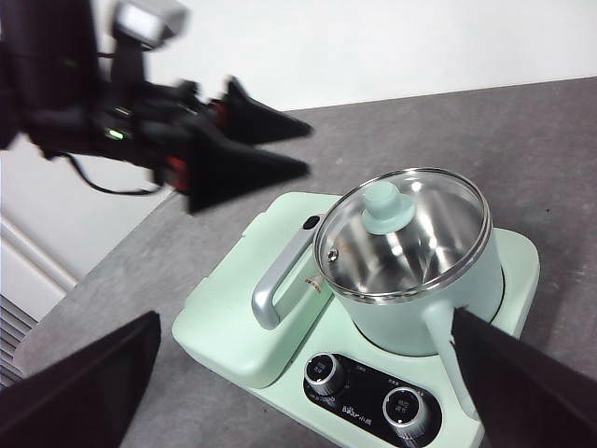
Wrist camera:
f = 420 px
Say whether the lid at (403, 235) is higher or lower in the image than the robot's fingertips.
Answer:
Higher
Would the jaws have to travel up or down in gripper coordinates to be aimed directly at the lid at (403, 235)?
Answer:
Down
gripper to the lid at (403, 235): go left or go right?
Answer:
Right
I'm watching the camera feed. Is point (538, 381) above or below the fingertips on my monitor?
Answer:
Below
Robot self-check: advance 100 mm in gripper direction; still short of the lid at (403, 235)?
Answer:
Yep
